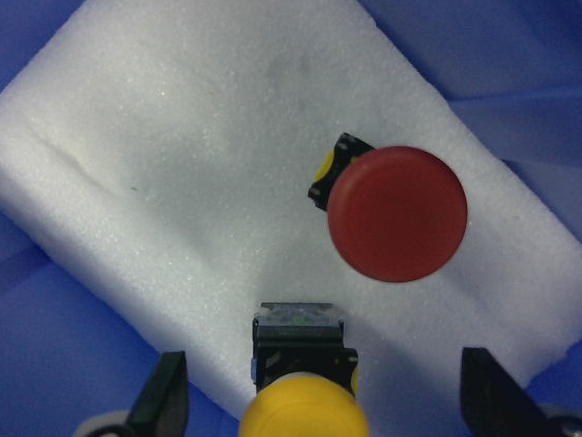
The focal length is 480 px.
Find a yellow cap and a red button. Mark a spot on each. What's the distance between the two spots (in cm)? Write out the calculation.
Yellow cap: pixel (306, 408), depth ≈ 13.8 cm
Red button: pixel (397, 209), depth ≈ 12.9 cm
Offset across the image ≈ 6.1 cm
Depth offset = 13.8 − 12.9 = 0.9 cm
Straight-line distance = √(offset across the image² + depth offset²) = √(6.1² + 0.9²) = 6.2 cm
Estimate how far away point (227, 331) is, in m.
0.21
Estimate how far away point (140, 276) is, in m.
0.21
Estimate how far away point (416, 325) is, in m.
0.21
